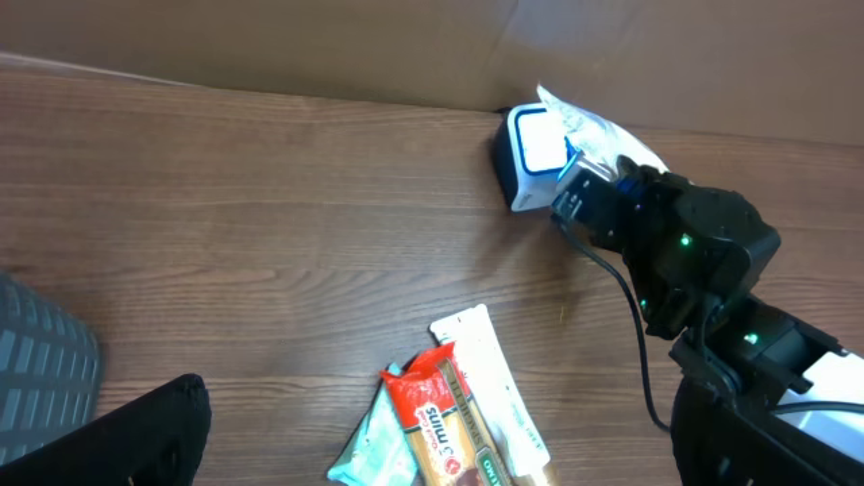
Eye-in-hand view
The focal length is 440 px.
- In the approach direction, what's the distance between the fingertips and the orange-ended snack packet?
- About 9.7 inches.
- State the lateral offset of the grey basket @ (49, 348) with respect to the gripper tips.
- Looks like 12.4 inches left.
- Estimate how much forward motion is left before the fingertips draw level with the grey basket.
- Around 8.2 inches to go.
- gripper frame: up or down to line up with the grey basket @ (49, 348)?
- Move the gripper down.
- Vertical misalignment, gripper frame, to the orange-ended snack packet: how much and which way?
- Should be 12.0 inches down.
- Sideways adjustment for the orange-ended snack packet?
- 0.6 inches right.
